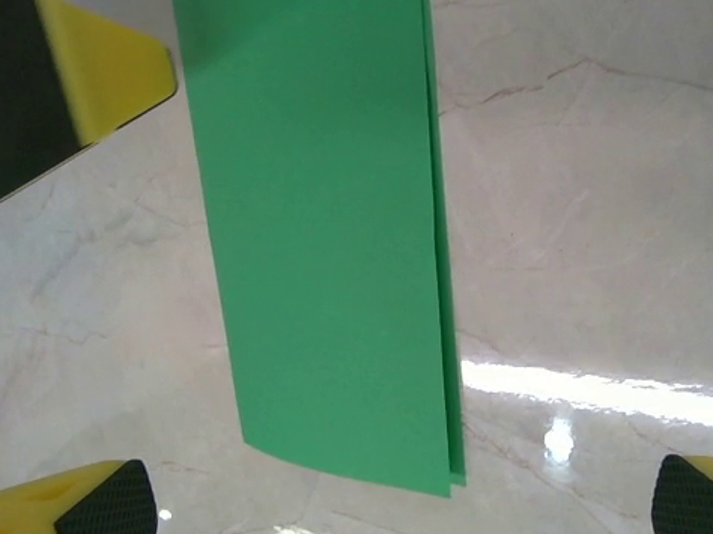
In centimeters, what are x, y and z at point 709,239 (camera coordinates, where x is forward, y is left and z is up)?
(13.5, -8.4, 0.6)

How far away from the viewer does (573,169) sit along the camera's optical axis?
148 mm

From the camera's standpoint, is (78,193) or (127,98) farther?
(78,193)

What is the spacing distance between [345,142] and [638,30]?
8.8 cm

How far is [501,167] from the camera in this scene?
0.159m

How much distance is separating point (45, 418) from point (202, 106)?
0.736 feet

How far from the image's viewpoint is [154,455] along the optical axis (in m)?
0.288

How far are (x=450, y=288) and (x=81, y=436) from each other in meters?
0.243

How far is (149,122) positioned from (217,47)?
4.7 centimetres

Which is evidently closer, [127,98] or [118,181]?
[127,98]

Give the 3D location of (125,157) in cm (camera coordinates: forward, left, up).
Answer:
(24.5, 9.3, 4.5)

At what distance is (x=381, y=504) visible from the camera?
214 mm

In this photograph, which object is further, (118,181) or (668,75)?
(118,181)

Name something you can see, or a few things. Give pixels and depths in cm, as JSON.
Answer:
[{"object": "paper", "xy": [325, 188], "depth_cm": 19.3}]

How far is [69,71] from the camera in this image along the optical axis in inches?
5.71

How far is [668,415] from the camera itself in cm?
15.0

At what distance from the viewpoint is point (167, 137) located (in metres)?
0.229

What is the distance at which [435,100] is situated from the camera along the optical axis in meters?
0.165
